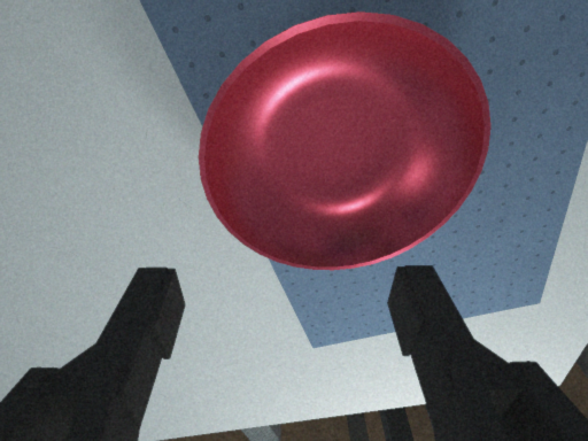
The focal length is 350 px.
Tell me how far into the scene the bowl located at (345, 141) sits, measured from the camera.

Roughly 19.9cm

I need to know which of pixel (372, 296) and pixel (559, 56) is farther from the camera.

Pixel (372, 296)

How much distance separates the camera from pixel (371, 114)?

Roughly 18.9cm

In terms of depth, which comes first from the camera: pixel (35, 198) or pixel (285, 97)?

Pixel (285, 97)

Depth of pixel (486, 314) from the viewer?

Roughly 32.8cm

